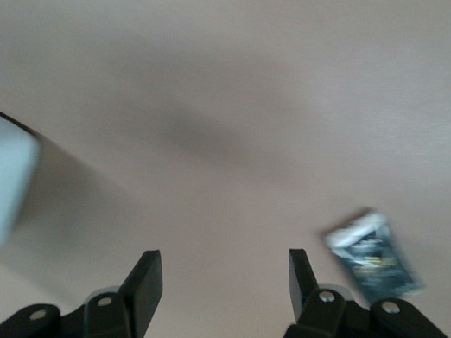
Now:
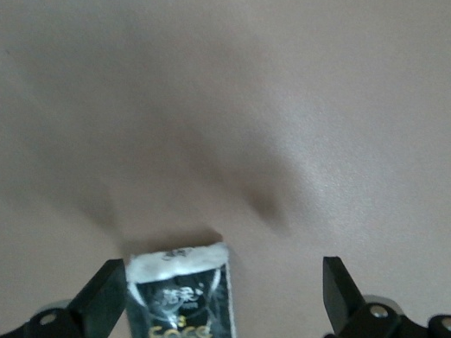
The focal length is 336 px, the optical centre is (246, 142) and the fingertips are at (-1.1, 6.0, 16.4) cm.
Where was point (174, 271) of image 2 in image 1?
[353, 235]
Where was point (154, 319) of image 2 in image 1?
[353, 262]
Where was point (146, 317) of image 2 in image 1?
[347, 262]
